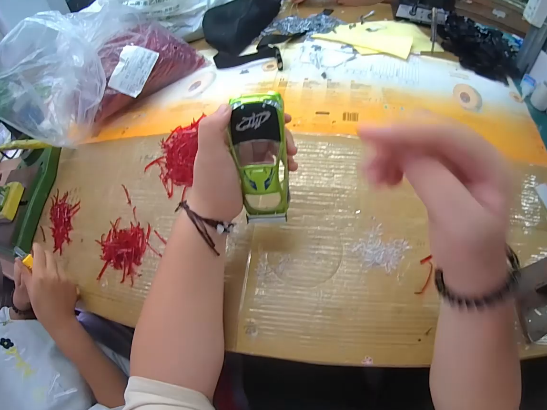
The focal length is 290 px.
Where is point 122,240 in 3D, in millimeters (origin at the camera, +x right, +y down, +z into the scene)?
(-228, 45, 393)

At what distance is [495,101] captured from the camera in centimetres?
43.3

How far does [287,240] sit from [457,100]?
1.329 feet

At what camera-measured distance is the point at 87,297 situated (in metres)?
0.375

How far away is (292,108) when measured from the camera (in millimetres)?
467

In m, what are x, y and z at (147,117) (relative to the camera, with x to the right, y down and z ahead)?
(-0.256, -0.178, 0.533)

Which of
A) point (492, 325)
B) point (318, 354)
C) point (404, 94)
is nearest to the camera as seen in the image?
point (492, 325)

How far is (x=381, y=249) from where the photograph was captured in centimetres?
32.8

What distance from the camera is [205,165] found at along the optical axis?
251 mm

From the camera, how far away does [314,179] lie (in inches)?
15.51

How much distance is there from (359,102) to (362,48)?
0.181 meters

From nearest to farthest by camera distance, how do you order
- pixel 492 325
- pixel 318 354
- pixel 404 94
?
pixel 492 325 < pixel 318 354 < pixel 404 94

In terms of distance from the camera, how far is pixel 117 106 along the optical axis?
1.670 ft

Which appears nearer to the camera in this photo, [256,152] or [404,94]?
[256,152]

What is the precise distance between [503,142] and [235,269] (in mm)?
484

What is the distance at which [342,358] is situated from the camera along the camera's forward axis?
0.282 metres

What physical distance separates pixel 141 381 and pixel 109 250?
205mm

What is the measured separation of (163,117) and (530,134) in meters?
0.703

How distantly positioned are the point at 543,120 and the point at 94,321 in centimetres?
113.3

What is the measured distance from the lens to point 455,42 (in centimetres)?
50.8

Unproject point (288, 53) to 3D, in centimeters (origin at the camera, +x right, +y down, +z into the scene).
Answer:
(2.0, -31.7, 55.5)
